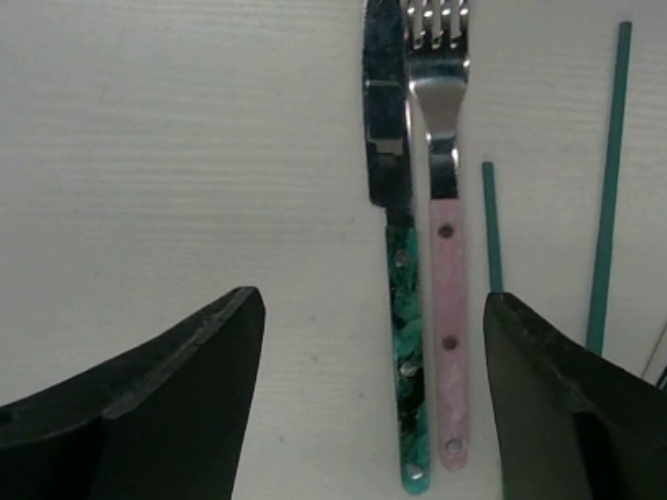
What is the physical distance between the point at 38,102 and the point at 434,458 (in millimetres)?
216

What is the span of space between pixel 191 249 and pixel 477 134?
0.123 meters

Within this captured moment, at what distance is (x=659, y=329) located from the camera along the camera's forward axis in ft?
0.849

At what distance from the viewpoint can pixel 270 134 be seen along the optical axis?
0.828 feet

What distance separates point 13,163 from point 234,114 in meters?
0.089

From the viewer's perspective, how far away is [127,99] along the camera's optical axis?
0.253 meters

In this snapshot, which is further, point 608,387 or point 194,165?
point 194,165

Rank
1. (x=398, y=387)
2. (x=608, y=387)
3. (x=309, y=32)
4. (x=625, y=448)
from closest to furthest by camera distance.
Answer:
(x=625, y=448), (x=608, y=387), (x=309, y=32), (x=398, y=387)

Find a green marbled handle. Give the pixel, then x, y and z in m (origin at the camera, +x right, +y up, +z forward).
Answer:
[406, 319], at (0.030, -0.028, 0.258)

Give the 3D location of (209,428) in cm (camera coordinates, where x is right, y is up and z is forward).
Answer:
(-2.1, -3.0, 11.3)

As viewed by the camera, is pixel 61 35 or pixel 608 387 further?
pixel 61 35

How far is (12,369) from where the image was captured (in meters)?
0.279

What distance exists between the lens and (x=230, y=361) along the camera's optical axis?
126 millimetres

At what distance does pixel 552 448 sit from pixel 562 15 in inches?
7.89

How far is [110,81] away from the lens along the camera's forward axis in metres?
0.252

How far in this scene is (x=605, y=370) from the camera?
0.092 metres

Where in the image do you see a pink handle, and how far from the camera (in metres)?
(444, 222), 0.248 metres

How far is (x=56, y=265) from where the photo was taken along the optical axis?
268mm

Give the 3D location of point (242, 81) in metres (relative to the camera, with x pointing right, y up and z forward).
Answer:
(-0.035, 0.065, 0.249)
